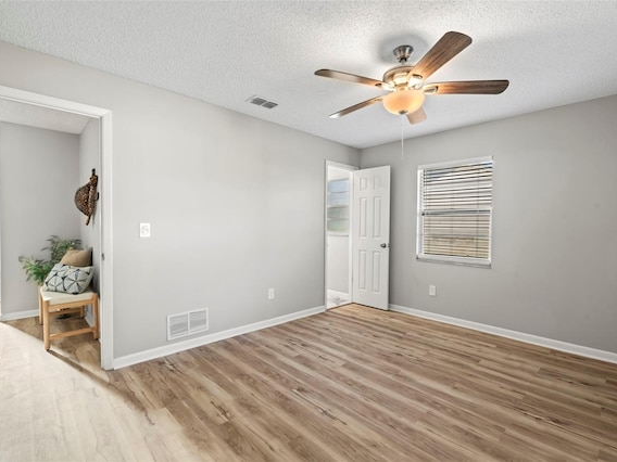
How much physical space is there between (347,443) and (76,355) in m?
2.74

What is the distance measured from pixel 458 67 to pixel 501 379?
2.60 m

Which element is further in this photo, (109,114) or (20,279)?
(20,279)

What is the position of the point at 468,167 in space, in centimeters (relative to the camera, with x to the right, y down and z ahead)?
(205, -81, 384)

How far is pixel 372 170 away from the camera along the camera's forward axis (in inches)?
185

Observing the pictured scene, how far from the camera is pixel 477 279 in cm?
373

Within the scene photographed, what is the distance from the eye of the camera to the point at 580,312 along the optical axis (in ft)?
9.85

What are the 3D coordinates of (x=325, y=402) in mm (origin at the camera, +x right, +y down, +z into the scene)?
(130, 1254, 2244)

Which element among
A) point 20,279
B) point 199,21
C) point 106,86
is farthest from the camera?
point 20,279

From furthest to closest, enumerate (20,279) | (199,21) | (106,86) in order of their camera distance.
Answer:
(20,279) → (106,86) → (199,21)

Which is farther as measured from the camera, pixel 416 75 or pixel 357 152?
pixel 357 152

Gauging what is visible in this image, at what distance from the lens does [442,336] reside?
350 cm

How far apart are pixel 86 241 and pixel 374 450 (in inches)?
174

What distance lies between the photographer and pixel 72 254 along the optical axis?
12.8 feet

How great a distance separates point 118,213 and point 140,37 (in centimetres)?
142

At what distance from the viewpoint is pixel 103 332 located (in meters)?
2.76

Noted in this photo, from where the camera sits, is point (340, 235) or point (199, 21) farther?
point (340, 235)

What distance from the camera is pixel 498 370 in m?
2.68

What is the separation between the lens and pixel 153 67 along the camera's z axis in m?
2.60

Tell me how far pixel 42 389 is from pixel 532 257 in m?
4.68

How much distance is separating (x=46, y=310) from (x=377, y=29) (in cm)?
382

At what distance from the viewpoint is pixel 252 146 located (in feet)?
12.2

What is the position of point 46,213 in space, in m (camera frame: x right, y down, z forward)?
(-3.66, -0.25, 4.52)
